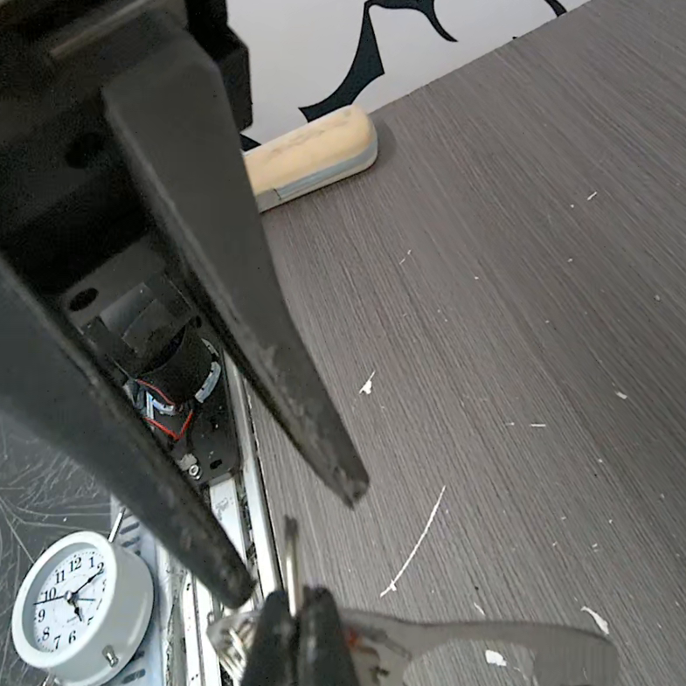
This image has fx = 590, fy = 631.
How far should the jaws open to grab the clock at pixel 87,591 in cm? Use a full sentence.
The estimated width of the clock at pixel 87,591 is 9 centimetres.
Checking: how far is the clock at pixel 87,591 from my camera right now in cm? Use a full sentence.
The z-distance from the camera to the clock at pixel 87,591 is 40 centimetres.
